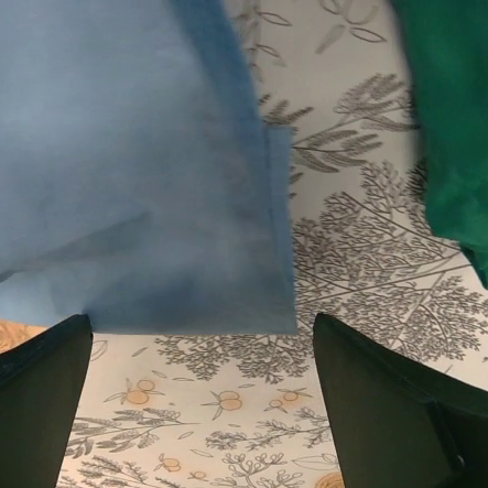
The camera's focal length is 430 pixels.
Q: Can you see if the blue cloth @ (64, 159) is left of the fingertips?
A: Yes
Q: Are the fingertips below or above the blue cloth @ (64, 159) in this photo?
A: Below
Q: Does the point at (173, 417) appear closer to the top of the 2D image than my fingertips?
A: No
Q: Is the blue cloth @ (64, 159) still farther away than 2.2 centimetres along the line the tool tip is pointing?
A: Yes
